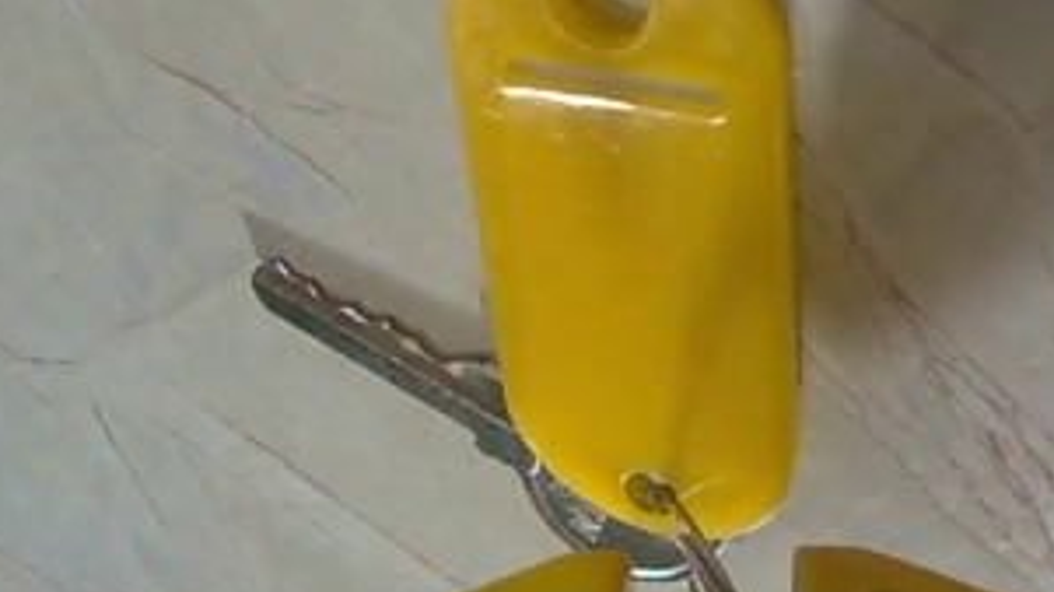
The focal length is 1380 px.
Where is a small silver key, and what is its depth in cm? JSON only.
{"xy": [397, 352], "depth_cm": 10.8}
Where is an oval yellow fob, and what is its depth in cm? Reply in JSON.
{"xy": [614, 19], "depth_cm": 8.0}
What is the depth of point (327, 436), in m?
0.12
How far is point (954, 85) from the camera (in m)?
0.07
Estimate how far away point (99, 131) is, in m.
0.11
